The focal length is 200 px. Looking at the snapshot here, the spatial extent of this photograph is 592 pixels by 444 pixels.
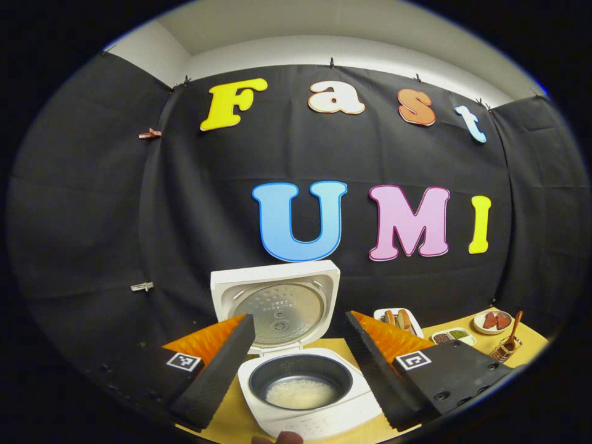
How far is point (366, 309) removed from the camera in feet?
2.02

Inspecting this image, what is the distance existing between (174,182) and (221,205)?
0.24 meters

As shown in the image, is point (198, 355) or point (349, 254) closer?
point (198, 355)

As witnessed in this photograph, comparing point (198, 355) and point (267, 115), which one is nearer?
point (198, 355)

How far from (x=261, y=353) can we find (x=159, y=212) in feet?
2.21

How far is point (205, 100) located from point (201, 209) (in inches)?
24.20

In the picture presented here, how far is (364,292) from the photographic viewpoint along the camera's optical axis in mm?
621

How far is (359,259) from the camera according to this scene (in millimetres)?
631

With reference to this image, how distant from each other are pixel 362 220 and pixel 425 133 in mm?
540

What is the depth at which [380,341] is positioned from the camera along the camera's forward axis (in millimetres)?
87

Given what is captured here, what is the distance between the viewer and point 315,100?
2.167ft

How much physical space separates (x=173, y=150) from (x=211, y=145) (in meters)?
0.18

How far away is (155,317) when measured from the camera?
1.945ft

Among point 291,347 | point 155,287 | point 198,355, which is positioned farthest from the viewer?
point 155,287

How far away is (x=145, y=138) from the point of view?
0.61m

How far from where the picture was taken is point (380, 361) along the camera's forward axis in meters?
0.07

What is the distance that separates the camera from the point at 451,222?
1.983 ft

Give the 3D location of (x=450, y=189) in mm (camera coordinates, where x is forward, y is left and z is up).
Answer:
(609, -625, 154)

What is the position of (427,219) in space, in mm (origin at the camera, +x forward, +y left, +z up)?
(615, -485, 15)

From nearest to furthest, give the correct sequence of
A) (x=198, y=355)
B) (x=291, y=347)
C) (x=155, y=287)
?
(x=198, y=355) < (x=291, y=347) < (x=155, y=287)

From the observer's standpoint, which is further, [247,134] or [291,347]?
[247,134]

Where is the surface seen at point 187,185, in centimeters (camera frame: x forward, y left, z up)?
(64.8, 40.4, 15.8)

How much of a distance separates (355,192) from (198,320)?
0.82 metres
